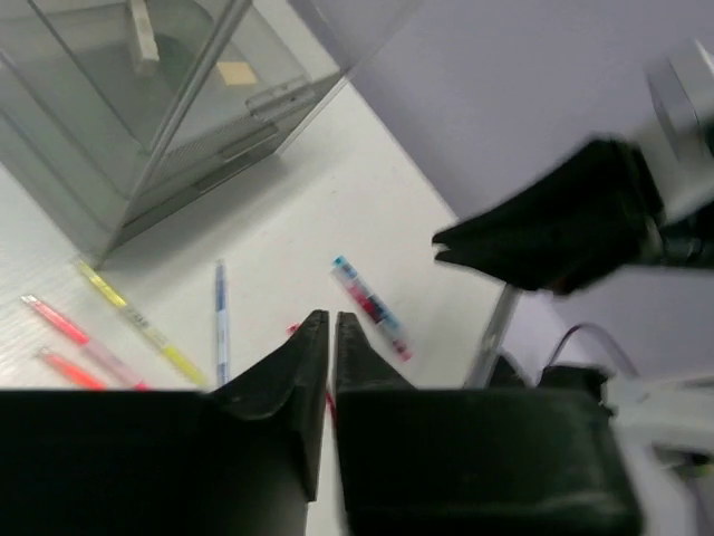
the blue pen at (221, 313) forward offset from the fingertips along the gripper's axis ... 14 centimetres
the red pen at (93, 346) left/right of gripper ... left
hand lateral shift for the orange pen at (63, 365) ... left by 20 centimetres
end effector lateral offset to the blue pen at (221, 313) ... left by 11 centimetres
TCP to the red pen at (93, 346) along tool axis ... 8 centimetres
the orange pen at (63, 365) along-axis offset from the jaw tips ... 6 centimetres
